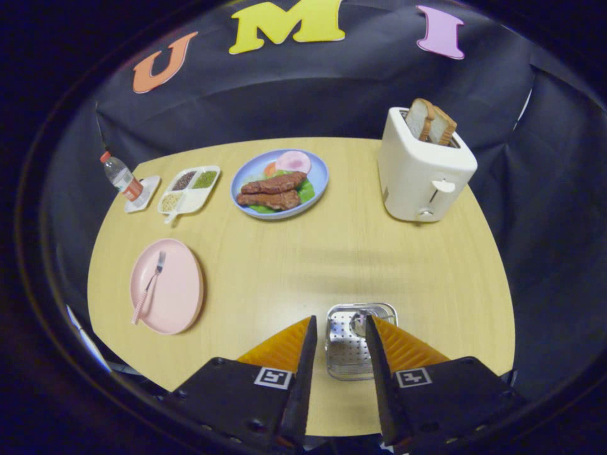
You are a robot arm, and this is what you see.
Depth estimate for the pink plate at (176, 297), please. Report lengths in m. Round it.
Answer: 0.30 metres
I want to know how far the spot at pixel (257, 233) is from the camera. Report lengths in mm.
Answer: 373 millimetres
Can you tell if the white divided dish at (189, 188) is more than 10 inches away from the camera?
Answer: yes
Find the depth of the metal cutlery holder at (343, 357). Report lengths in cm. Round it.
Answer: 23 centimetres
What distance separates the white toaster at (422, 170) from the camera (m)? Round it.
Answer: 0.24 metres
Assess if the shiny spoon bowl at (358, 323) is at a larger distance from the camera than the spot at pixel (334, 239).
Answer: no
